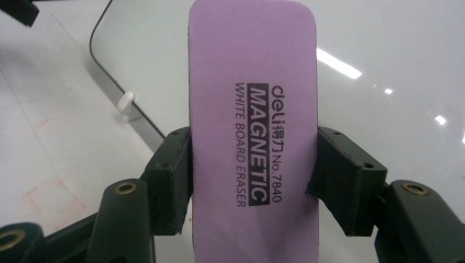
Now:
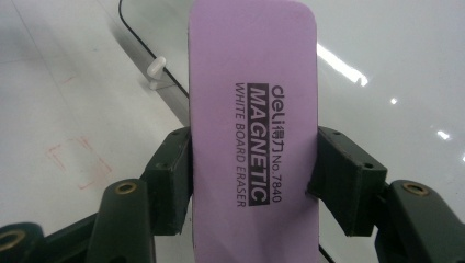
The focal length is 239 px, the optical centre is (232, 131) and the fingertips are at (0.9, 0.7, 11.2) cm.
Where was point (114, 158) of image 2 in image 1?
[88, 195]
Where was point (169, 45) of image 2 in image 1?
[138, 76]
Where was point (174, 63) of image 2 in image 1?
[143, 95]
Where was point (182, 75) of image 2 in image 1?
[150, 107]
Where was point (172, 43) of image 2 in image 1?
[142, 74]
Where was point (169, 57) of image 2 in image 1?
[137, 90]
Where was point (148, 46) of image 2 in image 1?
[118, 82]
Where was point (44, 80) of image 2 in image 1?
[21, 125]
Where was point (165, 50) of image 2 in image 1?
[134, 83]
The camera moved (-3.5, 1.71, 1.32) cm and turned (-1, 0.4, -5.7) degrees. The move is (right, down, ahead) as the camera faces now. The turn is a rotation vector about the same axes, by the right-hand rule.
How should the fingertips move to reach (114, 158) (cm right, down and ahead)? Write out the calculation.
In image 1: (88, 195)
Lens distortion: small
Without the rotation = (88, 195) rotated by (1, -0.4, 5.7) degrees = (81, 176)
Shift in x = 81 − 114 = -33 px
Pixels from centre = 81 − 232 = -151 px
Depth = (focal length × move right − pixels from centre × move ahead) ÷ shift = (239 × (-3.5) − (-151) × 1.32) ÷ (-33) = (-836.5 − (-199.32)) ÷ (-33) = -637.18 ÷ (-33) = 19.3 cm
Right of the camera = (x − centre x) × depth ÷ focal length = (114 − 232) × 19.3 ÷ 239 = -9.5 cm
Down from the camera = (y − centre y) × depth ÷ focal length = (158 − 131) × 19.3 ÷ 239 = 2.2 cm
Offset = (right, down, depth) − fingertips = (-9.5, 2.2, 19.3) − (0.9, 0.7, 11.2) = (-10.4, 1.5, 8.1) cm
Between the fingers? no
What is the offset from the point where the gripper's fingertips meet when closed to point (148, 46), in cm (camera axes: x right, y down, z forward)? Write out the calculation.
In image 1: (118, 82)
Lens distortion: small
Without the rotation = (118, 82) rotated by (1, -0.4, 5.7) degrees = (121, 66)
Shift in x = 121 − 148 = -27 px
Pixels from centre = 121 − 232 = -111 px
Depth = (focal length × move right − pixels from centre × move ahead) ÷ shift = (239 × (-3.5) − (-111) × 1.32) ÷ (-27) = (-836.5 − (-146.52)) ÷ (-27) = -689.98 ÷ (-27) = 25.6 cm
Right of the camera = (x − centre x) × depth ÷ focal length = (148 − 232) × 25.6 ÷ 239 = -9.0 cm
Down from the camera = (y − centre y) × depth ÷ focal length = (46 − 131) × 25.6 ÷ 239 = -9.1 cm
Offset = (right, down, depth) − fingertips = (-9.0, -9.1, 25.6) − (0.9, 0.7, 11.2) = (-9.9, -9.8, 14.4) cm
Between the fingers? no
